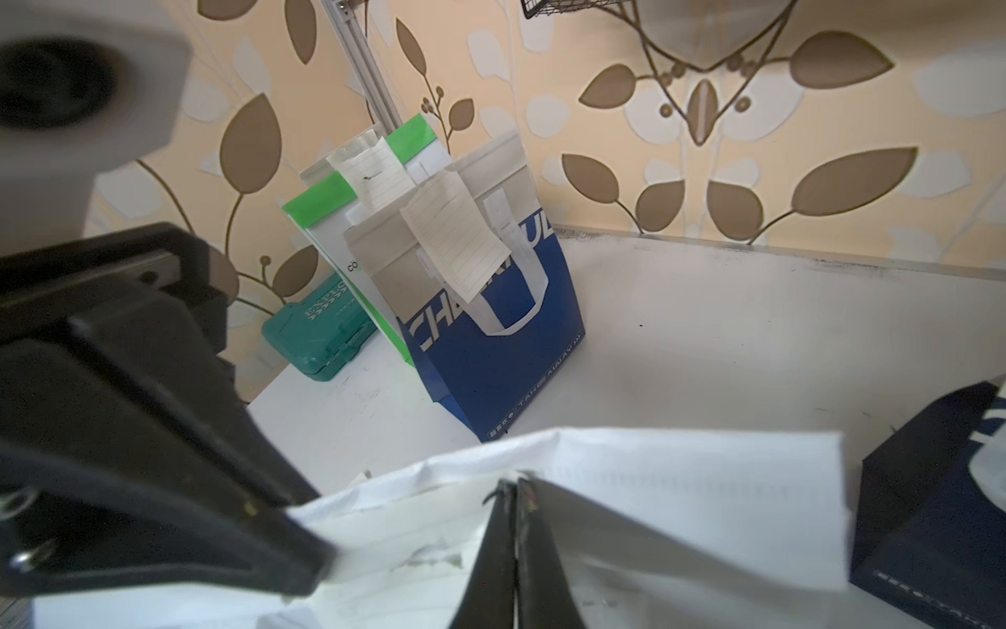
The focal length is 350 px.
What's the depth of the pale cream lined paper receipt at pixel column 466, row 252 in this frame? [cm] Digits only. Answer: 34.3
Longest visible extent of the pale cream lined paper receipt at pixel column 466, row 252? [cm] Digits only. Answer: 10.1
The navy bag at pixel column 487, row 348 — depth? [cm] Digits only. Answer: 37.7
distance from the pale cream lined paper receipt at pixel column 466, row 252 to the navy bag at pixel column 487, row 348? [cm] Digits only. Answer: 9.8
